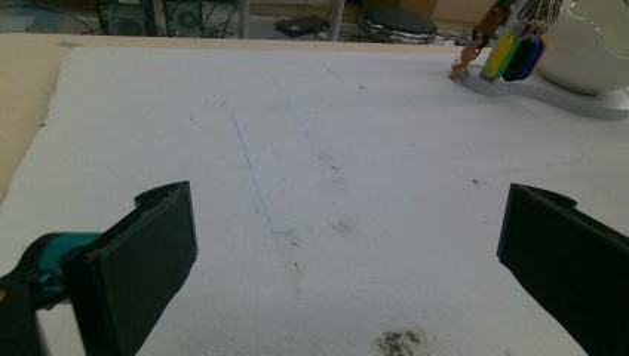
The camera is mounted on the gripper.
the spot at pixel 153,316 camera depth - 0.068 metres.
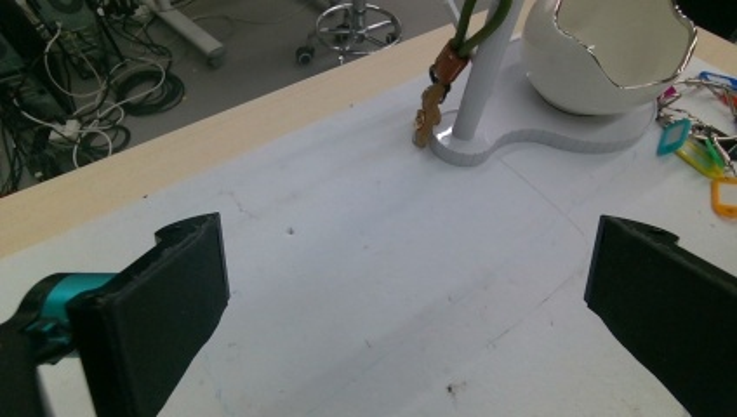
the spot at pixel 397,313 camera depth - 0.257 metres.
